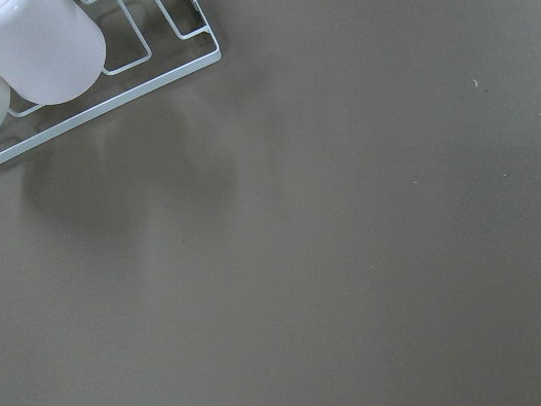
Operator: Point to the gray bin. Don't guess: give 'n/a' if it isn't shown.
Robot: n/a
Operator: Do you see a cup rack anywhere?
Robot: Yes.
